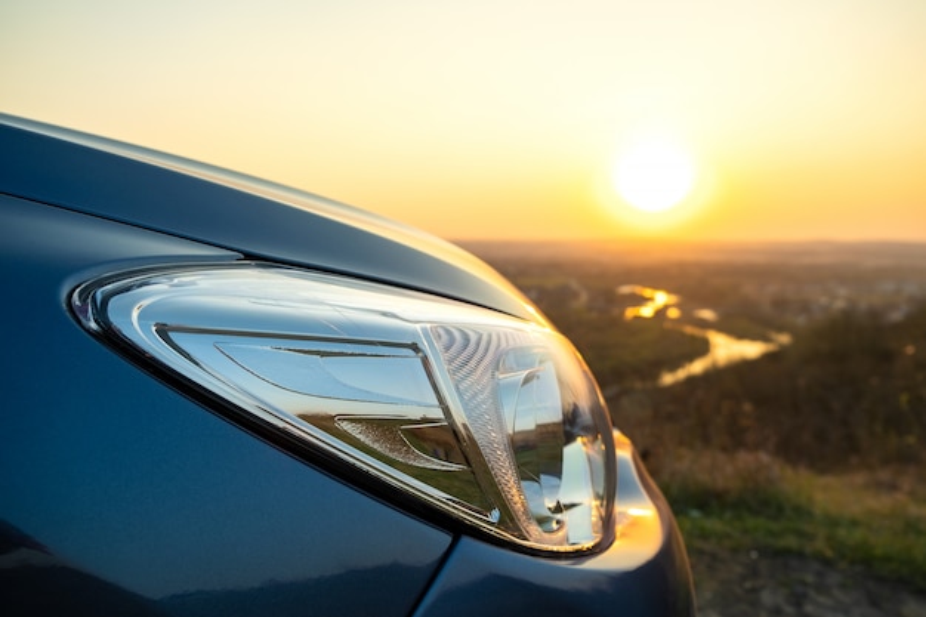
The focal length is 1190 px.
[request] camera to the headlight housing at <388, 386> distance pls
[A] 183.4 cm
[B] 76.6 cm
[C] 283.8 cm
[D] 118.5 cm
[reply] D
